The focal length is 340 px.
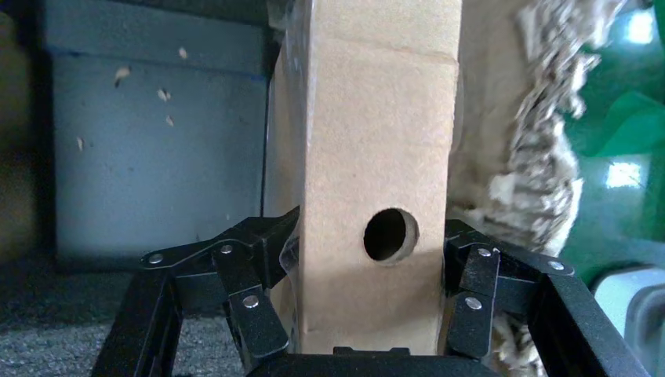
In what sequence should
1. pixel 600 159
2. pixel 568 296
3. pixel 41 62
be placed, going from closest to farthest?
pixel 568 296 → pixel 41 62 → pixel 600 159

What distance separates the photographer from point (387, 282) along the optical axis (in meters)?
0.118

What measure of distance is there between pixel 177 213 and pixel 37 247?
0.115m

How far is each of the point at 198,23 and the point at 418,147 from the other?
261 mm

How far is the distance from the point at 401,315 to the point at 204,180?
0.845ft

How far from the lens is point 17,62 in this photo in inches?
10.30

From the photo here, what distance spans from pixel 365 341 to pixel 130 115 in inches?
11.16

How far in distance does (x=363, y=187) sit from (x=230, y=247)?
0.047m

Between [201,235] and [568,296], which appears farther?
[201,235]

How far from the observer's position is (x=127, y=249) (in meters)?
0.314

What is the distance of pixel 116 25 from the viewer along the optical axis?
0.273m

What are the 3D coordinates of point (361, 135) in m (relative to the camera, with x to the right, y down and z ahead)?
(0.008, -0.018, 0.110)

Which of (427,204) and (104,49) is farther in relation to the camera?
(104,49)

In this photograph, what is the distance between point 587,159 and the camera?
47.8 centimetres

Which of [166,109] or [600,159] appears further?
[600,159]

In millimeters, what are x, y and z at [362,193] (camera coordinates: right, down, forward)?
(9, 0, 113)

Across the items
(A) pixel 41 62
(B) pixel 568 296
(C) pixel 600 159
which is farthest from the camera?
(C) pixel 600 159

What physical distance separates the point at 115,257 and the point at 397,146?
1.009ft

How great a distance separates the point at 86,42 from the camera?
10.60 inches

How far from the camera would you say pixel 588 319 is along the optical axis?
3.40 inches

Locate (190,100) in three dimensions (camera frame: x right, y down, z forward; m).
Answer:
(-0.130, -0.082, 0.307)

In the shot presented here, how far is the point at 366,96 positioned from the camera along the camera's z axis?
0.358 feet

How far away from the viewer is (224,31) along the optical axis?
29.8 centimetres
